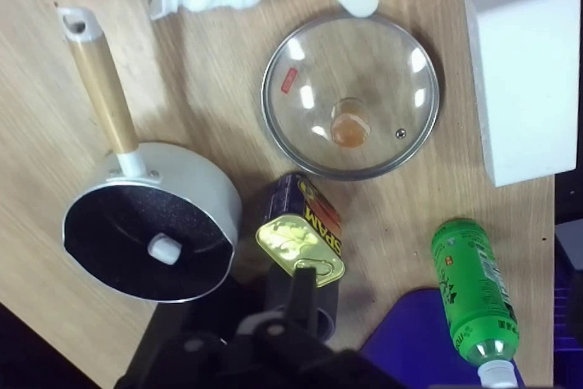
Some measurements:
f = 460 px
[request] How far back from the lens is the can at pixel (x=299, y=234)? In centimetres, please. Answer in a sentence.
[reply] Seen from the camera, the can at pixel (x=299, y=234) lies at a depth of 44.1 centimetres.
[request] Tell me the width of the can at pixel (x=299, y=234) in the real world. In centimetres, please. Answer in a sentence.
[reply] The can at pixel (x=299, y=234) has a width of 10.5 centimetres.
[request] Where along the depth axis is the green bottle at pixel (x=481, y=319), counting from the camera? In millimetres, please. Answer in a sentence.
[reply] The camera sees the green bottle at pixel (x=481, y=319) at a depth of 428 millimetres.
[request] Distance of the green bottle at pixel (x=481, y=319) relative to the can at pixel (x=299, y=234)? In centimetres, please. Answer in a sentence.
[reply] The can at pixel (x=299, y=234) and the green bottle at pixel (x=481, y=319) sit about 18.8 centimetres from each other.
